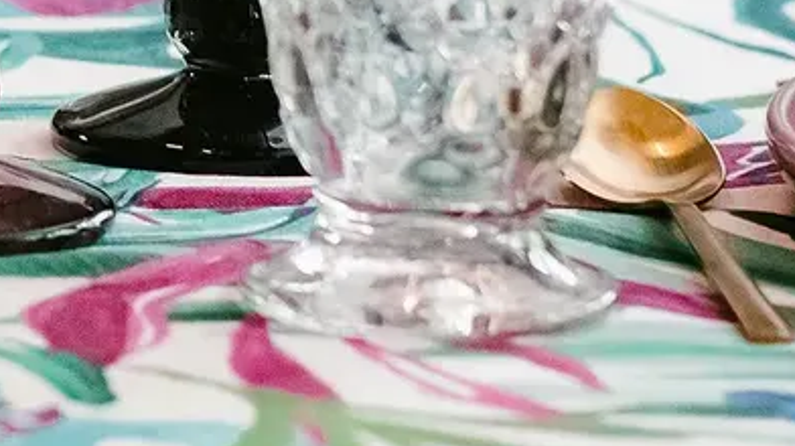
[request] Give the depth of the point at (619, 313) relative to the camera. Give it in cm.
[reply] ~90 cm
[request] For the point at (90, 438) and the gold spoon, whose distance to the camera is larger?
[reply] the gold spoon
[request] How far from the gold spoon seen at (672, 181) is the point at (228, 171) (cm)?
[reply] ~9 cm
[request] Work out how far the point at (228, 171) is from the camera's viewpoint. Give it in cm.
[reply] ~99 cm
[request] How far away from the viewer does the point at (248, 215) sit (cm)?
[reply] ~96 cm
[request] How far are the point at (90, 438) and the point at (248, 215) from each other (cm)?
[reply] ~13 cm
